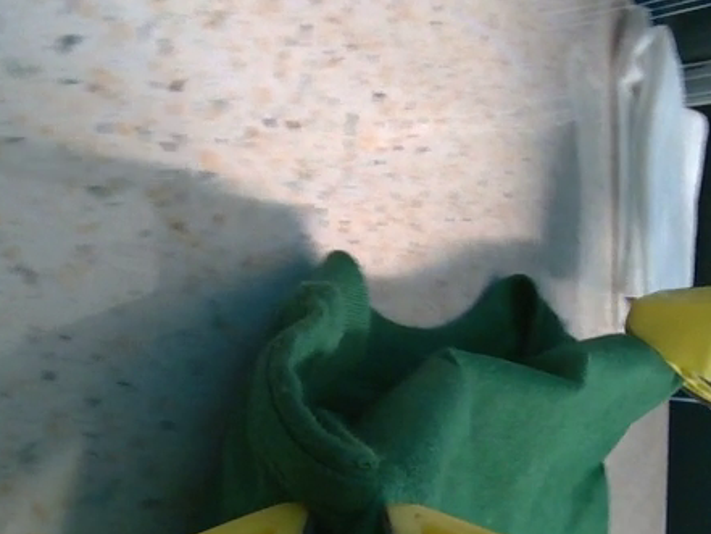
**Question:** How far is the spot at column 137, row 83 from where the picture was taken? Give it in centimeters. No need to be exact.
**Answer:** 12 cm

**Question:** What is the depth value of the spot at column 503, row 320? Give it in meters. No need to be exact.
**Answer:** 0.26 m

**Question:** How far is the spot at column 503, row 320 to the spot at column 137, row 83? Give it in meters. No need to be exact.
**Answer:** 0.18 m

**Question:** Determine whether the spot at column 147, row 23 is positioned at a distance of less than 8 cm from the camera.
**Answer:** no

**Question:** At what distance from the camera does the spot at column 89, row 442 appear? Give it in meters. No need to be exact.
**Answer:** 0.11 m

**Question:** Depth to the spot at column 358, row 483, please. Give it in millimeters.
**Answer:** 85 mm

